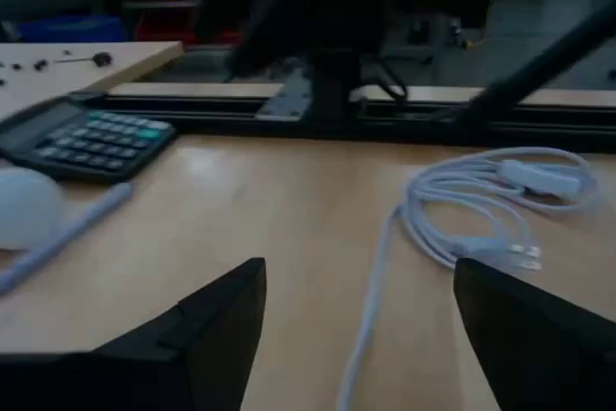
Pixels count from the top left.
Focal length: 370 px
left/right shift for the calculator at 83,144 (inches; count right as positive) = -10.0
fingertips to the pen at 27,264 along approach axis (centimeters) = 12.8
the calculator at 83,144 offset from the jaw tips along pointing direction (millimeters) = 270
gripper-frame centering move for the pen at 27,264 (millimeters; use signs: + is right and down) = (-217, 68)
